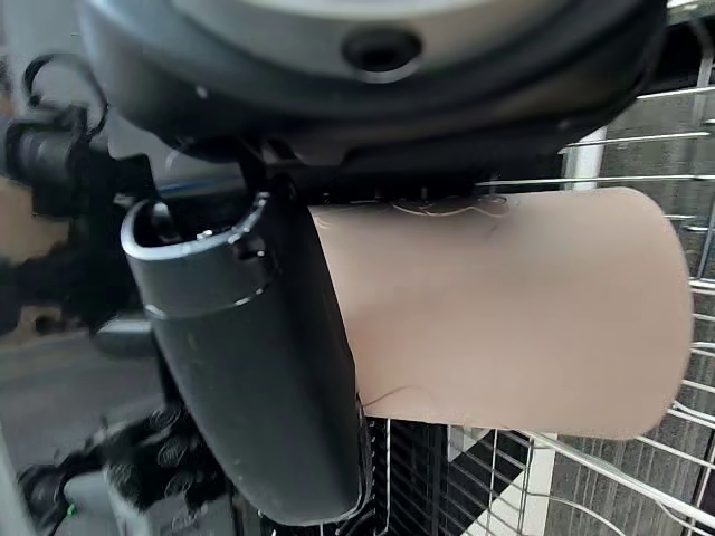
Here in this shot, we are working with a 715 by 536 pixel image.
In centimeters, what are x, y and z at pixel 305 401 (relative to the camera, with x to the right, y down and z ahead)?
(-1.0, 2.5, 6.9)

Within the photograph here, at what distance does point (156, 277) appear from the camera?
0.179 ft

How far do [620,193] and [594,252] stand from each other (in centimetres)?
1.7

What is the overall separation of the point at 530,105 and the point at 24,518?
0.279m

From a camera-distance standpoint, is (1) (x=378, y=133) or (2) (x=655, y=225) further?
(2) (x=655, y=225)

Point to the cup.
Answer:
[502,314]

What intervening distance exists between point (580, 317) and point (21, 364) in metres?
0.287

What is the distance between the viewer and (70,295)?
0.670 feet

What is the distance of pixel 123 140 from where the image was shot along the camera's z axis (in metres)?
0.056

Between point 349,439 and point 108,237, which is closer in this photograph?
point 349,439

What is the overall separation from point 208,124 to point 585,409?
0.110 metres

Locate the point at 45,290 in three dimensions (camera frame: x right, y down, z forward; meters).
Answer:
(-0.186, 0.007, 0.201)

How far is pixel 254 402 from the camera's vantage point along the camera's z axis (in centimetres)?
6.6

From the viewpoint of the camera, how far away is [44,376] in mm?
211

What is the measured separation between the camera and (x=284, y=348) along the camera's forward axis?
0.208 feet

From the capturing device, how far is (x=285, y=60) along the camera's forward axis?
4.6 cm

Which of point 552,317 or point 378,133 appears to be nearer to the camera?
point 378,133

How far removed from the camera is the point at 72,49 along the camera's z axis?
6.22 inches
